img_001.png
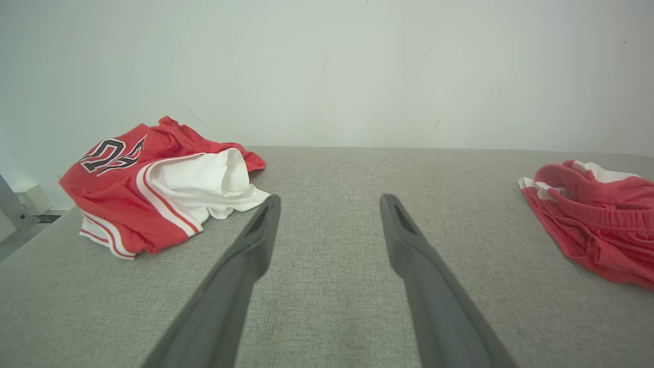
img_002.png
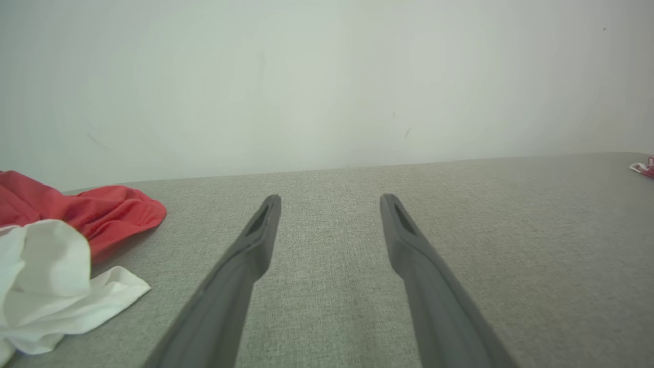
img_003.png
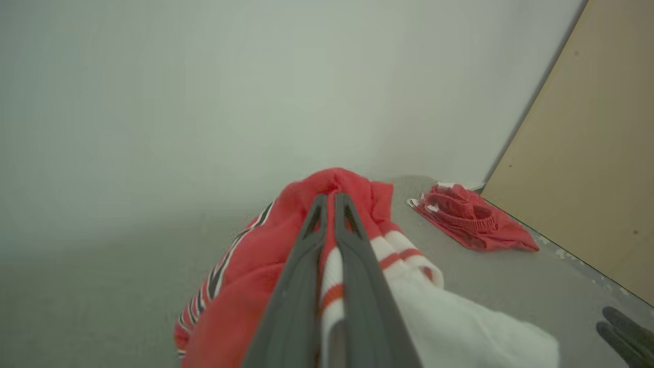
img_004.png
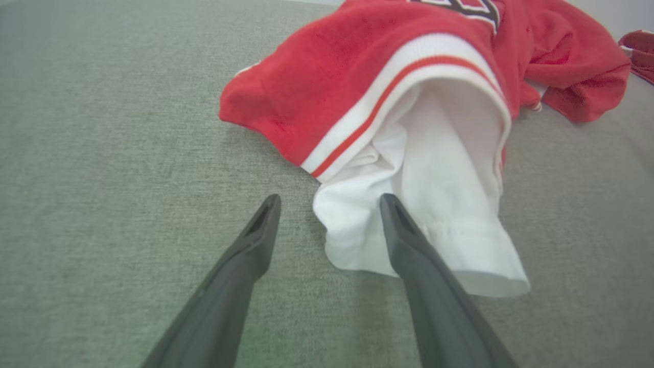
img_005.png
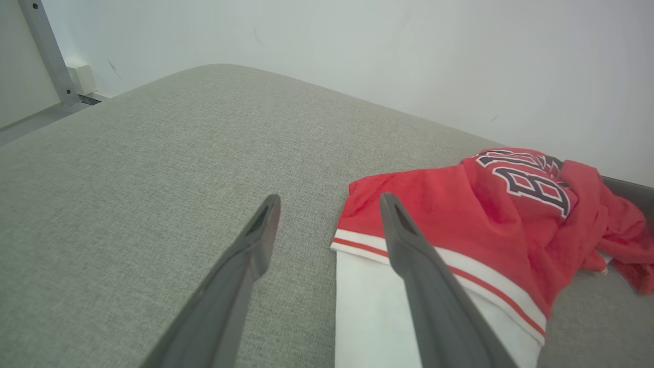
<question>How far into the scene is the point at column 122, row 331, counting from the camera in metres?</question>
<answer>0.134 m.</answer>
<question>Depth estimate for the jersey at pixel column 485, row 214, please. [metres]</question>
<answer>0.159 m.</answer>
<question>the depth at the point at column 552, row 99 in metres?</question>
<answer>0.506 m.</answer>
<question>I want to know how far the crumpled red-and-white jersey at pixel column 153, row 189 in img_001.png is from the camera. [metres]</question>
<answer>0.245 m.</answer>
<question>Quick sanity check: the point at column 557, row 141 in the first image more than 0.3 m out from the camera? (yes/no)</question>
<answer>Yes.</answer>
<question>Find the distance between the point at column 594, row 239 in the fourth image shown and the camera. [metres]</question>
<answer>0.135 m.</answer>
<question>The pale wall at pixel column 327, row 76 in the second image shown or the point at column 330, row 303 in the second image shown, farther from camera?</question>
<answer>The pale wall at pixel column 327, row 76 in the second image shown.</answer>
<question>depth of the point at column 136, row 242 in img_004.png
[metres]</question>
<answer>0.103 m.</answer>
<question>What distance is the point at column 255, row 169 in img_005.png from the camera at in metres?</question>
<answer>0.228 m.</answer>
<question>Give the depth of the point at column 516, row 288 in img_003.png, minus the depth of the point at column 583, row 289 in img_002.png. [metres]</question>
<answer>0.166 m.</answer>
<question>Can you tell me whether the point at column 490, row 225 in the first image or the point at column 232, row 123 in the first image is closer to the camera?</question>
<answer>The point at column 490, row 225 in the first image.</answer>
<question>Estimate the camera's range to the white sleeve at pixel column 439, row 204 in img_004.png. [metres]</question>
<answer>0.094 m.</answer>
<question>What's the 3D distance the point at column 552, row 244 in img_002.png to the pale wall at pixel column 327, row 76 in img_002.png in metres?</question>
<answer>0.386 m.</answer>
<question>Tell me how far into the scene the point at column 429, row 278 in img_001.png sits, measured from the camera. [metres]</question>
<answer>0.070 m.</answer>
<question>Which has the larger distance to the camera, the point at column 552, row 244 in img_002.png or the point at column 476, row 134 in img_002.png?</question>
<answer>The point at column 476, row 134 in img_002.png.</answer>
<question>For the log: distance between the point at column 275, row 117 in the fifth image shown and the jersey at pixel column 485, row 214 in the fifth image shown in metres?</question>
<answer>0.244 m.</answer>
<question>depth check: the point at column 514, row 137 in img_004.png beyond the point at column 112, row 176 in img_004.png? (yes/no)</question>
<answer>Yes.</answer>
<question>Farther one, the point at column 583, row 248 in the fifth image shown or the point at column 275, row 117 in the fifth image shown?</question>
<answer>The point at column 275, row 117 in the fifth image shown.</answer>
